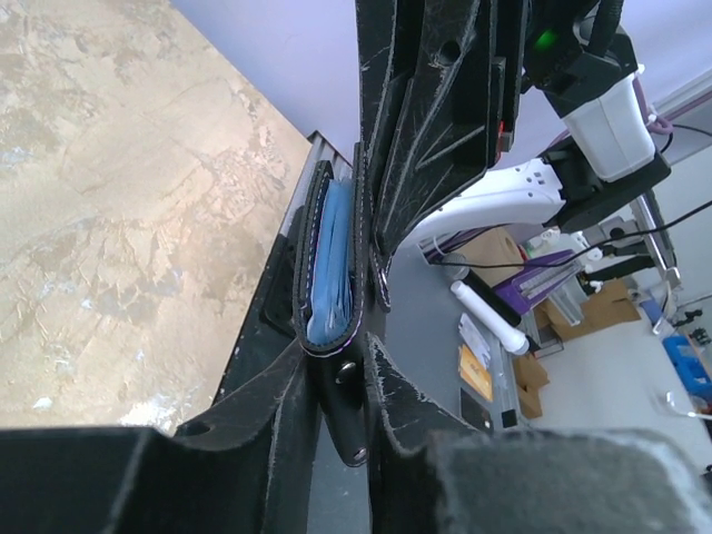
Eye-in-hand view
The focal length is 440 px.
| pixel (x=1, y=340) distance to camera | 27.0 centimeters |
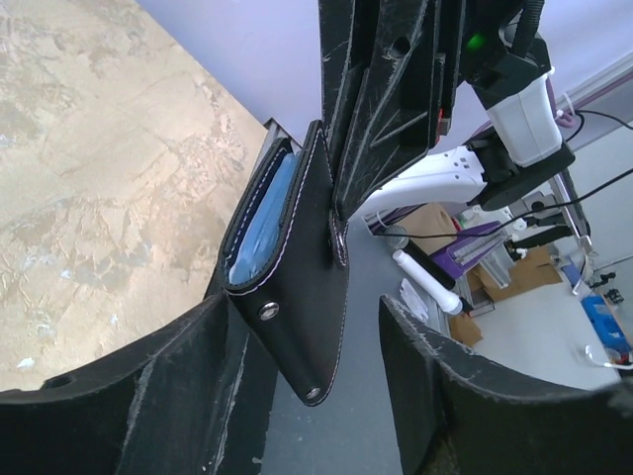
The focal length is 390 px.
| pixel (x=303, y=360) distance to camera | 14.6 centimeters |
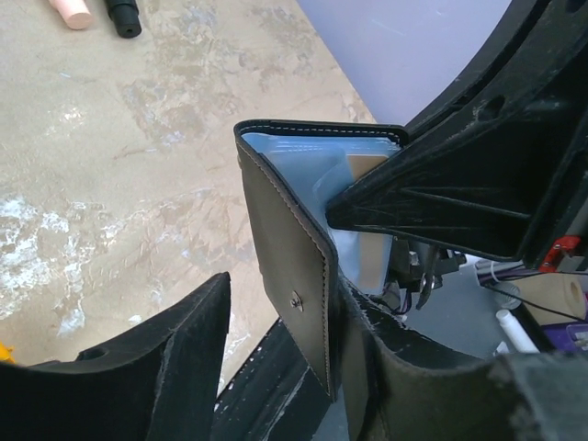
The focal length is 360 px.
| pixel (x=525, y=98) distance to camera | 10.4 centimeters |
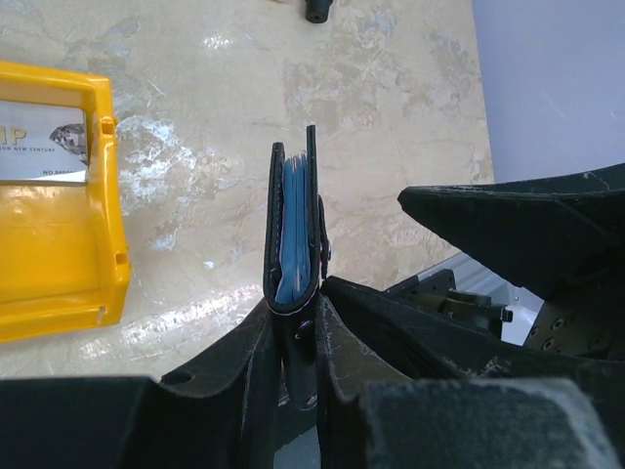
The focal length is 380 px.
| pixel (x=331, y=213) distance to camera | 46.0 centimeters |
